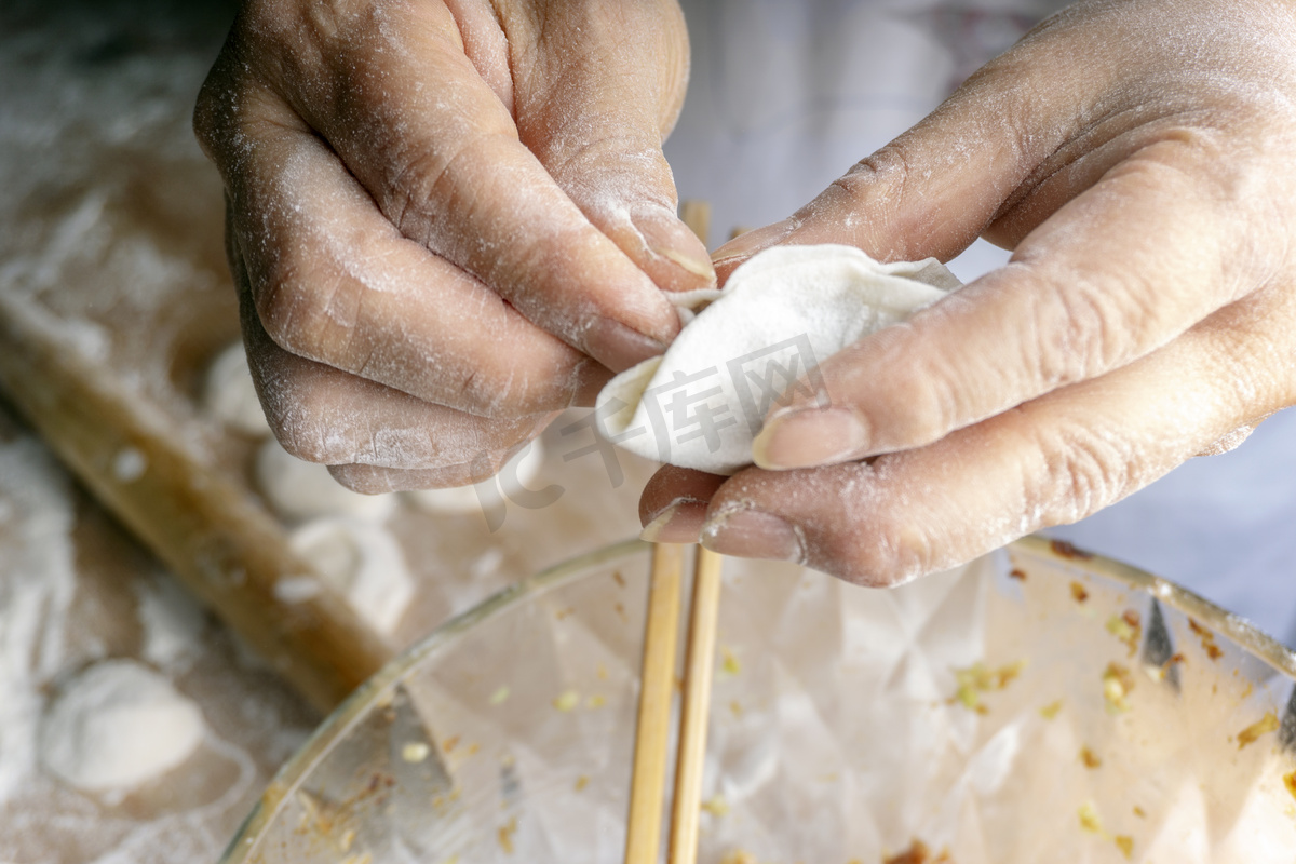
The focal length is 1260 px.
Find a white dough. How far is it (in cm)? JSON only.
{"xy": [757, 349], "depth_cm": 19.2}
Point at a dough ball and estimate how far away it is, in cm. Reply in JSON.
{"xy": [118, 728], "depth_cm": 32.1}
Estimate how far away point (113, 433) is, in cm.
37.3
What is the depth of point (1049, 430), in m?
0.184
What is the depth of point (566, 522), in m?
0.390
